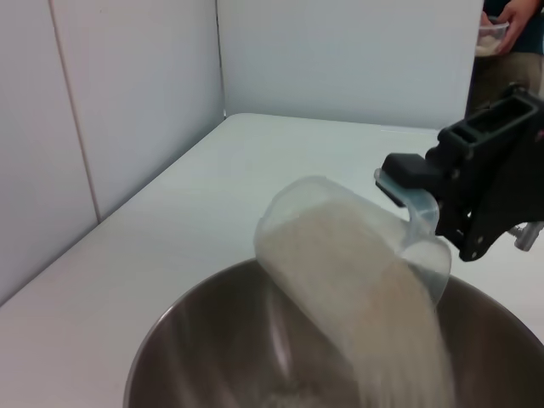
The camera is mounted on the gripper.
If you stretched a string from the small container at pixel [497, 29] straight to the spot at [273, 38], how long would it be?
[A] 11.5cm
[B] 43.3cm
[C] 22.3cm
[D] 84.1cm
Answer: [B] 43.3cm
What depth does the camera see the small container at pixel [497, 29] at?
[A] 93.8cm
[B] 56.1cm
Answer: [A] 93.8cm
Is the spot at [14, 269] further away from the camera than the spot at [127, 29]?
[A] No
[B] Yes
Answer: [A] No
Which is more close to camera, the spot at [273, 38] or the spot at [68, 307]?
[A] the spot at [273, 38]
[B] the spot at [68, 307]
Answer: [B] the spot at [68, 307]
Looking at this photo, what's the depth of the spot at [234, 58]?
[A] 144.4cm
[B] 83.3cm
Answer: [B] 83.3cm
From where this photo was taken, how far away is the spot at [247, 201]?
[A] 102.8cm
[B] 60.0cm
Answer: [B] 60.0cm
